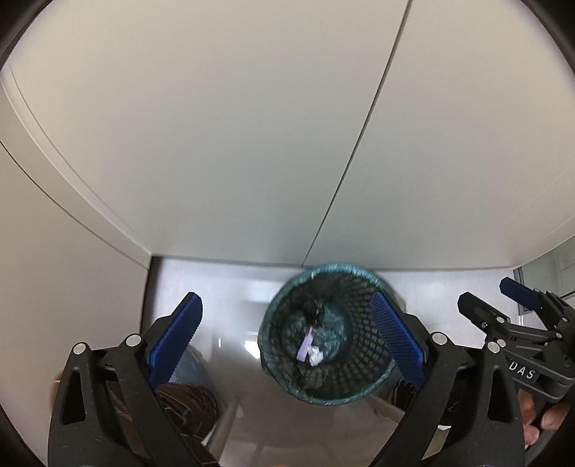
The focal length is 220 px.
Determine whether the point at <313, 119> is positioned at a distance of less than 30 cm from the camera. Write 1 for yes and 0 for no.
1
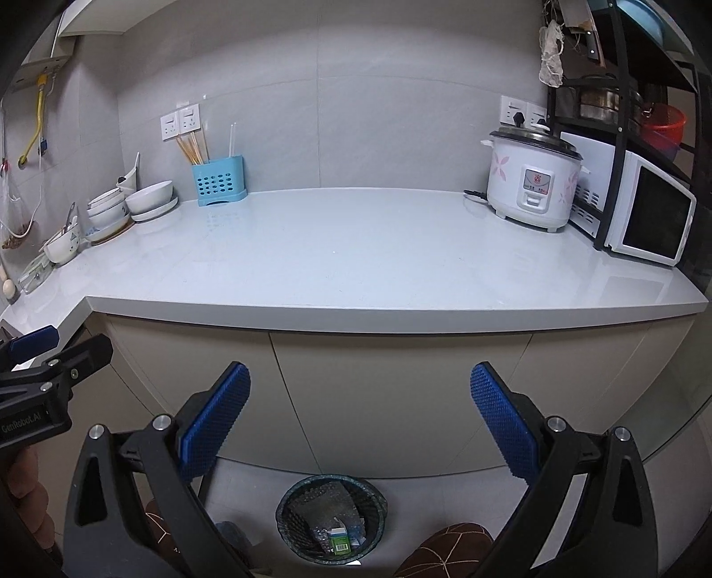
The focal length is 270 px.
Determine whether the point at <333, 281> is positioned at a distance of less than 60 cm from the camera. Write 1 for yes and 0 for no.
1
